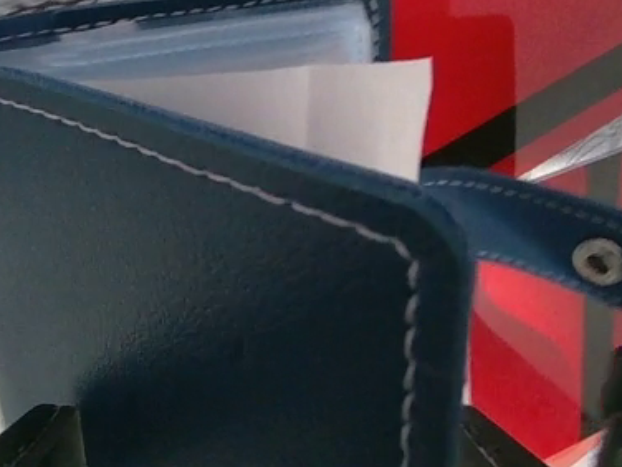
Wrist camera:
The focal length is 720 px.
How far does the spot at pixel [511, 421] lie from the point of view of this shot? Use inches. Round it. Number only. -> 8
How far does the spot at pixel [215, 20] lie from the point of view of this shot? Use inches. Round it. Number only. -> 4
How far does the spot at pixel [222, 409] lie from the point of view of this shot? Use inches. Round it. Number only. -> 3
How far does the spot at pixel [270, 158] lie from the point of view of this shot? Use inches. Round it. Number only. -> 2
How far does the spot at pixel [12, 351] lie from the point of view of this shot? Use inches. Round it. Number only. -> 4
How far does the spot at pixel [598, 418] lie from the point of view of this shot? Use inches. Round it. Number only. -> 8
